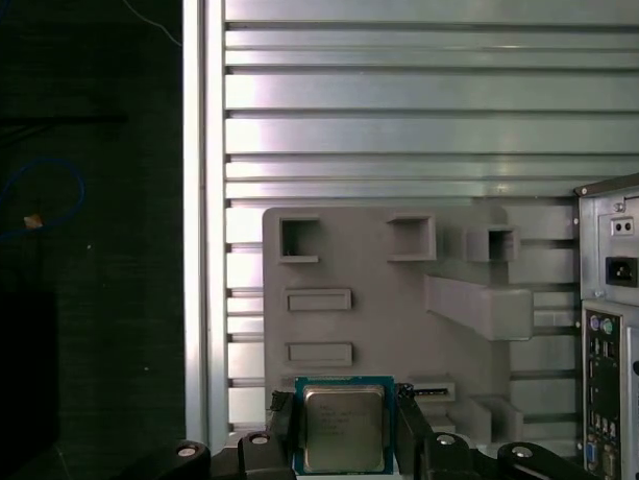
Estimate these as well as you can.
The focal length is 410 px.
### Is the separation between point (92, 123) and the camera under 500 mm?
Nope

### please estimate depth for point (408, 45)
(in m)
Around 0.377 m

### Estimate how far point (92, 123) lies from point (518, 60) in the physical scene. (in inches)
Around 47.4 in

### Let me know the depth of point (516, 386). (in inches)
Around 14.6 in

